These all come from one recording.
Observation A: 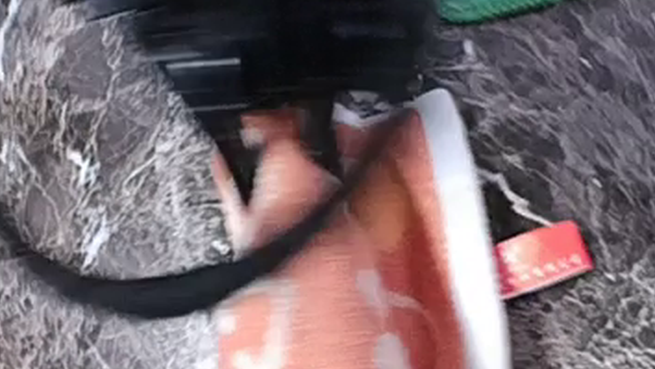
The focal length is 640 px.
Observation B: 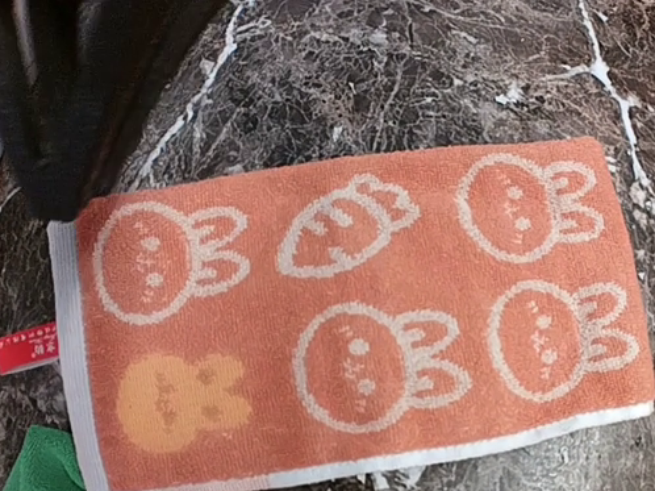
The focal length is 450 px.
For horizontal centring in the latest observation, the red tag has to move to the right.
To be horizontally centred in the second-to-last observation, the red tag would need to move left.
